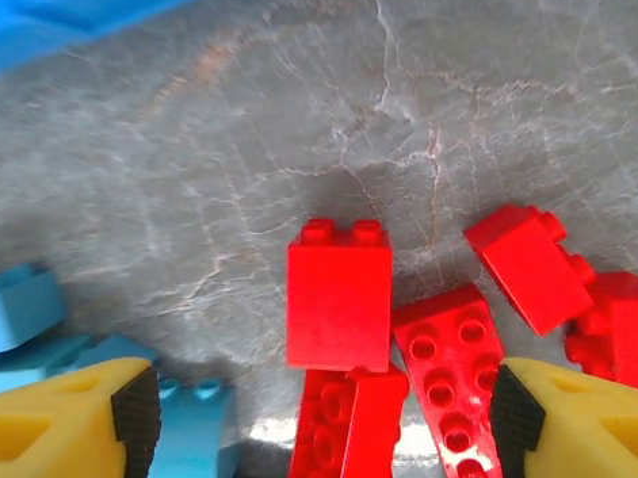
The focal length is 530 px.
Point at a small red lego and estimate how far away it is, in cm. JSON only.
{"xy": [514, 241], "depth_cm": 15.4}
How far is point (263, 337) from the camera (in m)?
0.196
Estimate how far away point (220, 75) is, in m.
0.190
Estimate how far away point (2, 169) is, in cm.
20.1
